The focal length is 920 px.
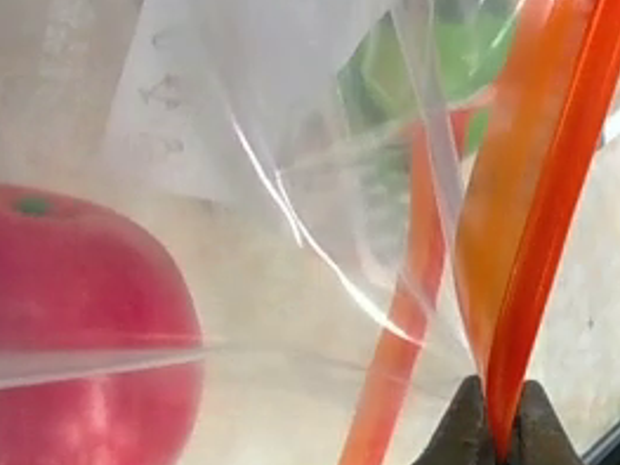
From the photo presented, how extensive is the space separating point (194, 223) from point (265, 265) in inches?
1.39

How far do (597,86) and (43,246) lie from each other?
0.116 metres

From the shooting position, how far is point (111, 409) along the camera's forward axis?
19.8 centimetres

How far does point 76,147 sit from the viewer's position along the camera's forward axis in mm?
305

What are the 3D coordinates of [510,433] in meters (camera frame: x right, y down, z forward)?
(0.025, 0.026, 0.115)

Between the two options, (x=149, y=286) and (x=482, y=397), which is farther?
(x=149, y=286)

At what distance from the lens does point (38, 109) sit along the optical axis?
29.6cm

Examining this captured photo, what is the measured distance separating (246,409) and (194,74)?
127 mm

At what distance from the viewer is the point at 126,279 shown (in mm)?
203

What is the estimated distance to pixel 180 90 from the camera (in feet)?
1.067

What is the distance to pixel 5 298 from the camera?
0.188 meters

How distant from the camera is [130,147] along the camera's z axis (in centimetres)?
31.7

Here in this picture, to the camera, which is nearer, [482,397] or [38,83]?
[482,397]

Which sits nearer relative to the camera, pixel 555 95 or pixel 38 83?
pixel 555 95

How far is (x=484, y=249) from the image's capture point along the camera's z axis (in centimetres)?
13.4

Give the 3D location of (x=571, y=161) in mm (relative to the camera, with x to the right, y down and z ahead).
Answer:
(36, -10, 124)

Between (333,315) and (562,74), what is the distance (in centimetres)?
26.1

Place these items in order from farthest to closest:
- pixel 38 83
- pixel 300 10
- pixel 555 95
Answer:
pixel 300 10
pixel 38 83
pixel 555 95

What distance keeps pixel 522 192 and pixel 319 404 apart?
272 mm

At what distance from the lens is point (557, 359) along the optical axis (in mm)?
517

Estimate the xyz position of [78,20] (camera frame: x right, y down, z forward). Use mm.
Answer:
(-67, -63, 300)

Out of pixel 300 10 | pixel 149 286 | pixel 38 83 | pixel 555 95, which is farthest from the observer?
pixel 300 10
